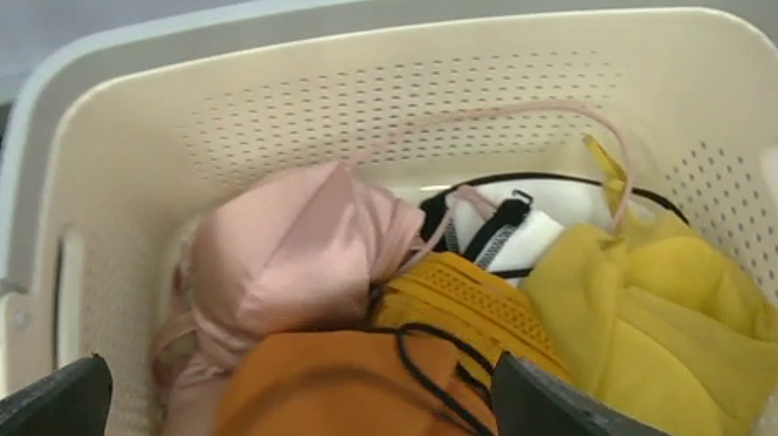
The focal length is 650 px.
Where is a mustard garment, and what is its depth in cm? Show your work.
Location: (661, 327)
Edge pixels: (555, 244), (763, 409)
Apparent span = sqrt((763 - 555)^2 + (409 - 244)^2) = 265 px
Actual span: about 13.7 cm
Depth = focal length * actual span / apparent span = 650 * 13.7 / 265 = 33.6 cm
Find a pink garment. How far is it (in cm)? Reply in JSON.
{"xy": [289, 256], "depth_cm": 35.6}
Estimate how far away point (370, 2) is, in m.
0.302
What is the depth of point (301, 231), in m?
0.360
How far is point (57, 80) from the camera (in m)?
0.297
